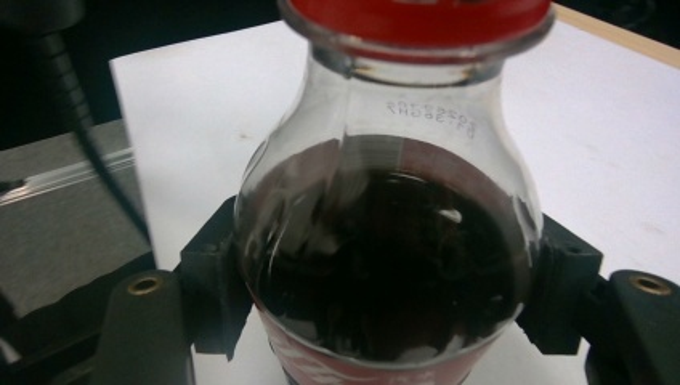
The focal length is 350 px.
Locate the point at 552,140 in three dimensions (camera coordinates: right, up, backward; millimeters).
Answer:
(168, 41, -273)

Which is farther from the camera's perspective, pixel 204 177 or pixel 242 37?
pixel 242 37

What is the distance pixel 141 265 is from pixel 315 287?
325mm

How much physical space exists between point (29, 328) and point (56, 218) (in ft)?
3.103

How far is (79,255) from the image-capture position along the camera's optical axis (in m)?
0.958

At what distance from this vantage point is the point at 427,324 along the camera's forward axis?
66 mm

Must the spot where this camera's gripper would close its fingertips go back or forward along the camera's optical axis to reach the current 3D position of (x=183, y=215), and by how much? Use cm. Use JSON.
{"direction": "forward", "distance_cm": 12.1}

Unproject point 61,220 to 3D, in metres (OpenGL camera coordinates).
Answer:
(-0.835, -0.086, -1.040)

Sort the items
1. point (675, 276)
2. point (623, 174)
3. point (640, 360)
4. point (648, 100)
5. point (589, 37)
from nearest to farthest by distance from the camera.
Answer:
point (640, 360), point (675, 276), point (623, 174), point (648, 100), point (589, 37)

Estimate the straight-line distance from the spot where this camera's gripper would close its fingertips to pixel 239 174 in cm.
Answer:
16.9

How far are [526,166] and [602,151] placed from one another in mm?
65

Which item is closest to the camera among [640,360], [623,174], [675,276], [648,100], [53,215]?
[640,360]

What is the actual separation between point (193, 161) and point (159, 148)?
35 millimetres

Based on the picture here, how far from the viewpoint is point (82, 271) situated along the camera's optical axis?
924 mm

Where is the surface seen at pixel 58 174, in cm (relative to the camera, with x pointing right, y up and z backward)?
(-95.2, 6.1, -117.2)

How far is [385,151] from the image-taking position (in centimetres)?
6.2

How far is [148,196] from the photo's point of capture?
0.247 meters

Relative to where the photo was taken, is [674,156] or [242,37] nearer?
[674,156]

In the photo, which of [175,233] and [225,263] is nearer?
[225,263]

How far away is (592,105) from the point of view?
0.993 ft

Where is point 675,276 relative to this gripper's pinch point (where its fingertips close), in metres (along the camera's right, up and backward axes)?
(0.178, -0.041, -0.081)

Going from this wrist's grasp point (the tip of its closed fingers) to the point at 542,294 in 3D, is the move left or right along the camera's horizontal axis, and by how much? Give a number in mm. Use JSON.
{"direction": "right", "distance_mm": 38}

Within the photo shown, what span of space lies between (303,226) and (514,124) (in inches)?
10.79

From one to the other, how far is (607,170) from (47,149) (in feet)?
5.308

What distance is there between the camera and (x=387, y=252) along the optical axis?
0.064 meters

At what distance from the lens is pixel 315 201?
66 mm

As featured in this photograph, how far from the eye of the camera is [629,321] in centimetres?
5.9
